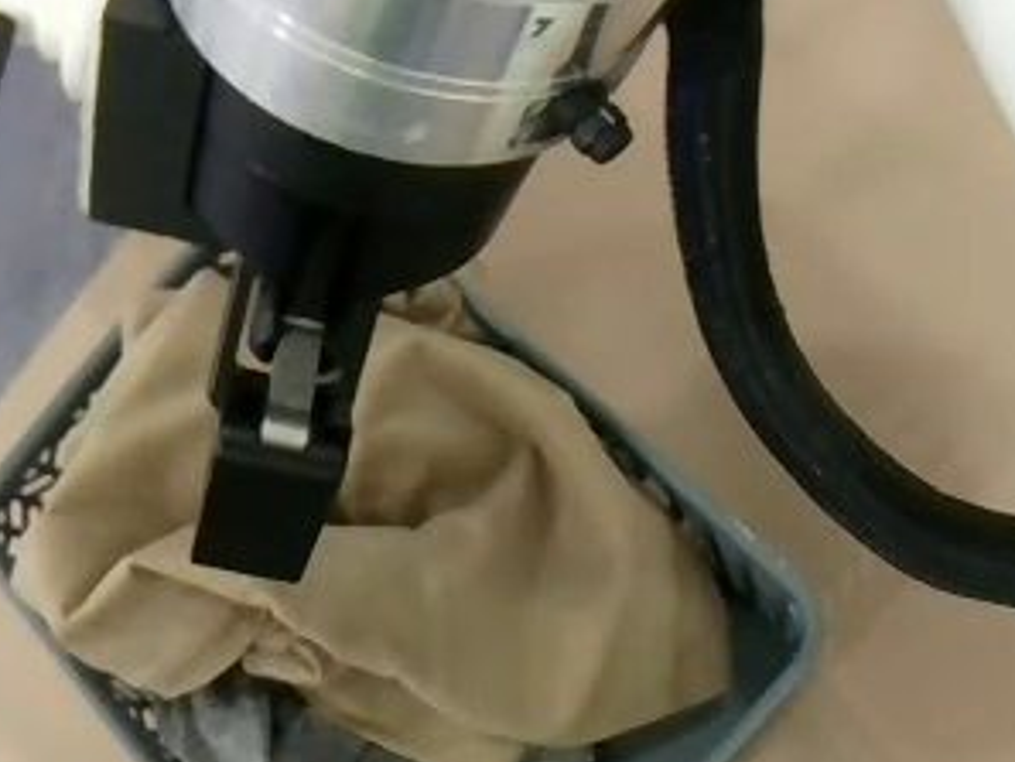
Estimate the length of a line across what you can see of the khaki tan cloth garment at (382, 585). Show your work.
Actual span ≈ 14.3 cm
Opposite edges: (345, 722), (453, 333)
Span in the image = √((453 − 345)² + (722 − 333)²) = 404 px
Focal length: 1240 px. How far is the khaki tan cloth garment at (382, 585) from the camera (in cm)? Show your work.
Depth = focal length × actual span / span in the image = 1240 × 14.3 / 404 = 43.9 cm
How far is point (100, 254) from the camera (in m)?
1.761
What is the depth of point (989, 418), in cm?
52.1
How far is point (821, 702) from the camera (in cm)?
52.2
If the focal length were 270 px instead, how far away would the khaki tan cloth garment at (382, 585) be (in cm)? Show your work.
Depth = focal length × actual span / span in the image = 270 × 14.3 / 404 = 9.6 cm
